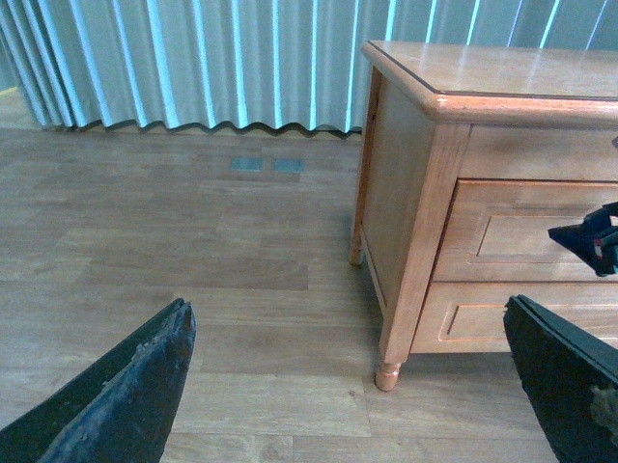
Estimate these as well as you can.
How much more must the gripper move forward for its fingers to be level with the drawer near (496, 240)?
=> 341 mm.
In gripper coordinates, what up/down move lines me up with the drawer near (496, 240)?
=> Down 181 mm.
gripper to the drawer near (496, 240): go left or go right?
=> Right.
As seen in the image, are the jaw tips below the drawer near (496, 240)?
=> Yes.
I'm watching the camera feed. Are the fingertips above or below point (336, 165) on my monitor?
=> Below.
